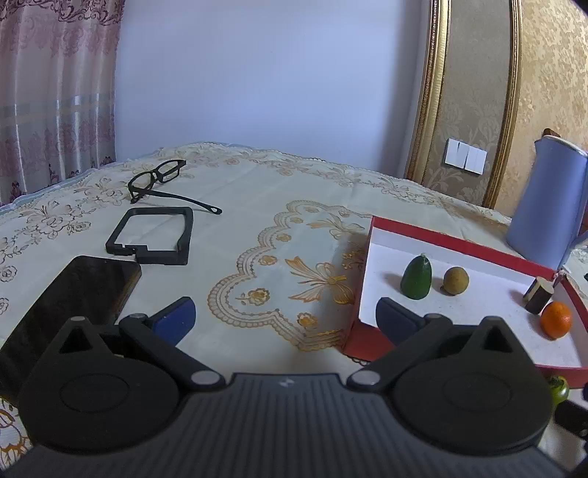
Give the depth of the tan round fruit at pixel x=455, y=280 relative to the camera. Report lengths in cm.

Maybe 23.2 cm.

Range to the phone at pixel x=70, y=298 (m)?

0.162 m or so.

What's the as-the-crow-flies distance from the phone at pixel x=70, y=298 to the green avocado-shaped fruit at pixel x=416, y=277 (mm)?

298 mm or so.

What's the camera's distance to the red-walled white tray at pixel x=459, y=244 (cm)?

Roughly 29.0 cm.

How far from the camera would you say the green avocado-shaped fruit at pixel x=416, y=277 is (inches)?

That's 9.0 in.

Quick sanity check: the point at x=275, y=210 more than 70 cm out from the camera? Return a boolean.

False

